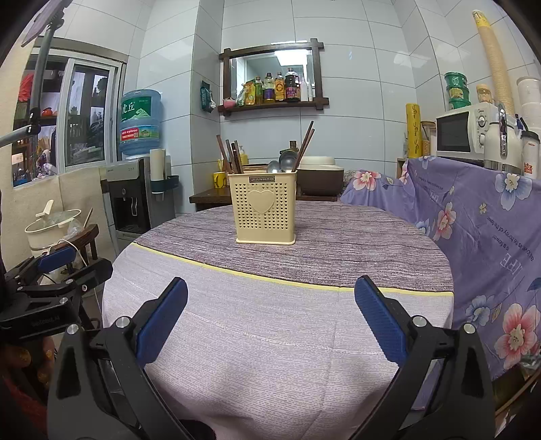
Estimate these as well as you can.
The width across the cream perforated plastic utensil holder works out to 13 centimeters.
